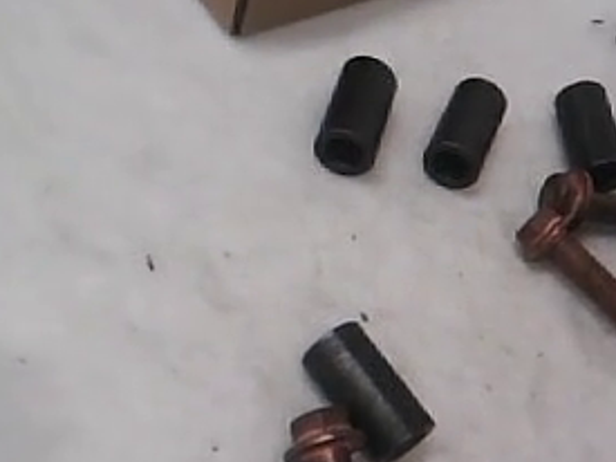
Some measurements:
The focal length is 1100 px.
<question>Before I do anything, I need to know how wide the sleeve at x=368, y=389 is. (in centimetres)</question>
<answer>1.6 centimetres</answer>
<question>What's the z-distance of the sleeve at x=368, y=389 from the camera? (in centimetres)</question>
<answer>26.6 centimetres</answer>
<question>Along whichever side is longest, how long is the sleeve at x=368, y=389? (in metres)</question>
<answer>0.035 metres</answer>
